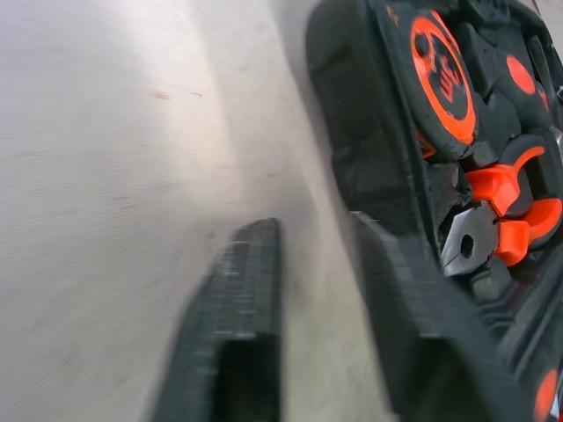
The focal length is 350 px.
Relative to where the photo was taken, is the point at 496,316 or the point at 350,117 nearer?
the point at 350,117

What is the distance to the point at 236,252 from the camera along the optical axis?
0.095 metres

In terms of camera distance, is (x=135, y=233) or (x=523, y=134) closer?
(x=135, y=233)

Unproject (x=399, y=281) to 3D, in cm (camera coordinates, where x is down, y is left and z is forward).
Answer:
(1.5, -2.5, 7.2)

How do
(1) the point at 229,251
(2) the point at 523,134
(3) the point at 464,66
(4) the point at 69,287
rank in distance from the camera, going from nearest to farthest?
(4) the point at 69,287 → (1) the point at 229,251 → (3) the point at 464,66 → (2) the point at 523,134

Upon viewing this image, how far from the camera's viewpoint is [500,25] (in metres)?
0.178

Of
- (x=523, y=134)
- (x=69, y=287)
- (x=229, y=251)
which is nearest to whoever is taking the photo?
(x=69, y=287)

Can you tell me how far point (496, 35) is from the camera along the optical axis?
17.5cm

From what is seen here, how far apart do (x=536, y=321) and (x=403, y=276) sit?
0.113 meters

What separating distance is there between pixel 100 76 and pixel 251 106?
0.044 metres

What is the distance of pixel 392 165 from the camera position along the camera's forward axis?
10.6 cm

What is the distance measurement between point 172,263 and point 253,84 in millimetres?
64

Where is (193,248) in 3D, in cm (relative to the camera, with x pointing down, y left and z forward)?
(1.0, 2.3, 9.2)

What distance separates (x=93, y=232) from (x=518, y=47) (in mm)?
233

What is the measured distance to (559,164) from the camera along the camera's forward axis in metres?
0.186

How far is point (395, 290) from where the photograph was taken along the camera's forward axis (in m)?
0.071

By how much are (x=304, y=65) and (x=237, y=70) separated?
0.030 meters

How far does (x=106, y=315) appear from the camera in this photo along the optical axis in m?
0.078

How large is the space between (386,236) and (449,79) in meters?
0.066

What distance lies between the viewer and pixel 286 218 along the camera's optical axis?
0.119 metres

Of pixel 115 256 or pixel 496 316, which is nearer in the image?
pixel 115 256

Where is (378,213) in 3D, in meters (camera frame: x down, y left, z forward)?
(0.001, -0.035, 0.124)

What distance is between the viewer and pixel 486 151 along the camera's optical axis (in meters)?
0.144
